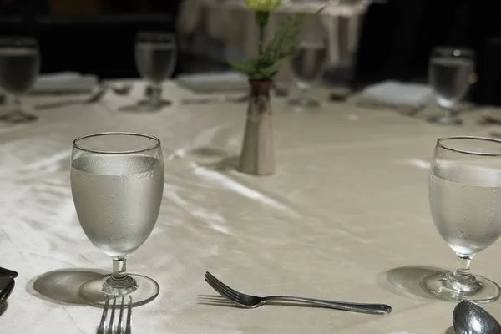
Measure how far the napkin at (397,96) and the fork at (259,301) are from each other.
The Euclidean distance from the napkin at (397,96) to the fork at (259,301) measures 100 cm.
Measure how far the flower vase at (258,132) and the wine glass at (118,205) are from each other.
The Euclidean distance from the flower vase at (258,132) to the wine glass at (118,205) measures 46 cm.
Measure how far the spot at (283,184) and the spot at (172,167) are from each other.
The Euclidean distance from the spot at (283,184) to the spot at (172,167) measures 17 cm.
Measure how far the spot at (452,159) and the spot at (250,183) are from each other.
The Euclidean distance from the spot at (452,159) to the spot at (250,183) measures 37 cm.
